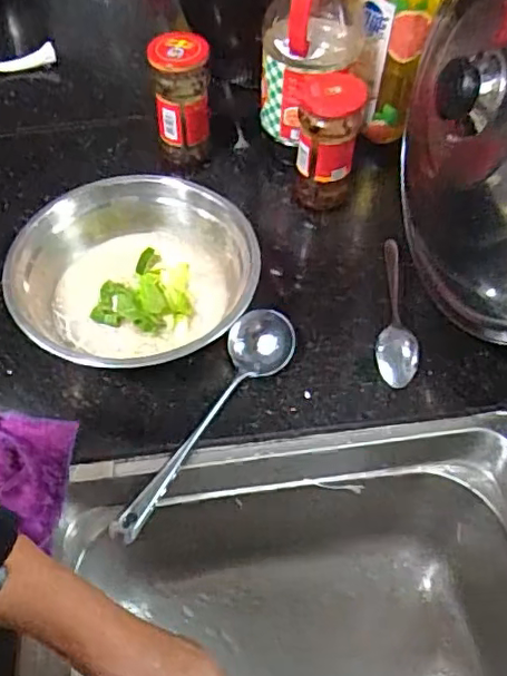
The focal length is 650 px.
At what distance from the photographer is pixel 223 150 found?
79.0cm

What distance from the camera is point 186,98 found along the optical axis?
2.299ft

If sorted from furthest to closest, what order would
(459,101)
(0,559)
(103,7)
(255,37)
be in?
1. (103,7)
2. (255,37)
3. (459,101)
4. (0,559)

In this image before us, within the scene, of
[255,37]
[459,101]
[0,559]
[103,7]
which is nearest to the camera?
[0,559]

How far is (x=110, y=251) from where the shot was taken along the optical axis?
657mm

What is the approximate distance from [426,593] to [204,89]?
58.1 cm

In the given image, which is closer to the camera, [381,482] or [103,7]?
[381,482]

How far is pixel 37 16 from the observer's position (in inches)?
43.17

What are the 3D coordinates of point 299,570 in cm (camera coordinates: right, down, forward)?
(4.7, 24.4, 69.3)

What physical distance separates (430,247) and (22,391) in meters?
0.418

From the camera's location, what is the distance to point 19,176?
30.61 inches

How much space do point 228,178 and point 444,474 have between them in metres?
0.417

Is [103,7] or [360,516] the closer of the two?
[360,516]

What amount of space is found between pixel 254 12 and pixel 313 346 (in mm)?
453

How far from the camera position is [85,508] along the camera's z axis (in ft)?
1.857

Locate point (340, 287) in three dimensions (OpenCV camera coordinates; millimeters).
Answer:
(89, -52, 675)

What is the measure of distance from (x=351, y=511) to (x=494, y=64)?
0.416 metres

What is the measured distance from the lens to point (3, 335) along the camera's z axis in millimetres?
633

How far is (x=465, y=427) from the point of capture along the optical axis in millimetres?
589

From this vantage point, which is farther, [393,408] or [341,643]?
[341,643]

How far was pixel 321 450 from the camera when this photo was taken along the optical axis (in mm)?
574

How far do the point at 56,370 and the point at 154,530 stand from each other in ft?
0.594

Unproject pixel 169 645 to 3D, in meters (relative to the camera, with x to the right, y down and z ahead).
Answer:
(-0.054, 0.195, 0.416)
